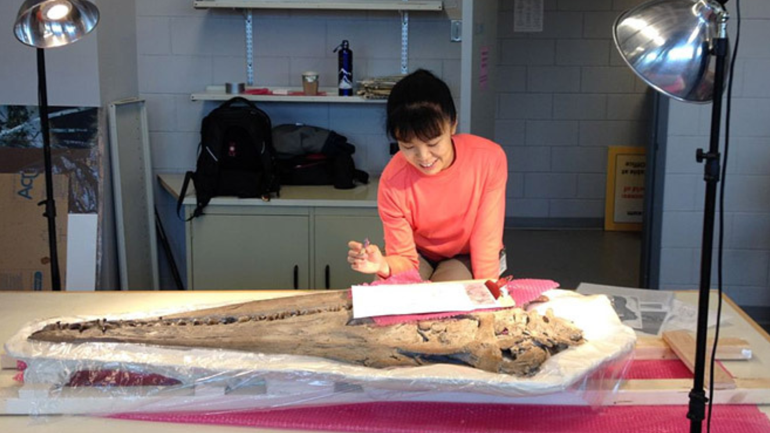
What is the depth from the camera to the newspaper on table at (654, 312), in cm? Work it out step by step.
Edges: (576, 291), (715, 306)
Real size across the line of sight ≈ 35.9 cm
Apparent size = √((715 − 576)² + (306 − 291)²) = 140 px
Focal length ≈ 790 px
Distance from the camera = focal length × real size / apparent size = 790 × 35.9 / 140 = 202.6 cm
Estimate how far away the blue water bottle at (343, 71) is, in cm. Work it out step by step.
Edges: (342, 40), (348, 96)
Real size across the line of sight ≈ 27.6 cm
Apparent size = √((348 − 342)² + (96 − 40)²) = 56 px
Distance from the camera = focal length × real size / apparent size = 790 × 27.6 / 56 = 389.4 cm
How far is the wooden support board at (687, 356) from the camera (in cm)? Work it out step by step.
Edges: (671, 331), (726, 389)
Real size across the line of sight ≈ 17.7 cm
Apparent size = √((726 − 671)² + (389 − 331)²) = 80 px
Distance from the camera = focal length × real size / apparent size = 790 × 17.7 / 80 = 174.8 cm
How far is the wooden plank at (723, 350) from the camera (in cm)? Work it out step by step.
Edges: (635, 347), (752, 351)
Real size across the line of sight ≈ 26.4 cm
Apparent size = √((752 − 635)² + (351 − 347)²) = 117 px
Distance from the camera = focal length × real size / apparent size = 790 × 26.4 / 117 = 178.3 cm
